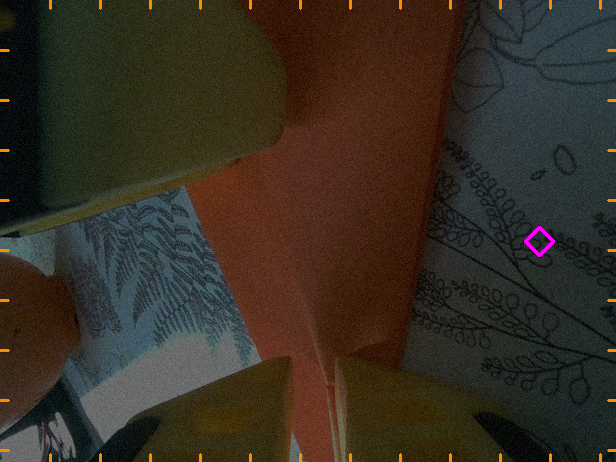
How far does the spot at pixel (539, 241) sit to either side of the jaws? Right 0.036 m
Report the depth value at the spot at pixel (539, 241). 0.060 m
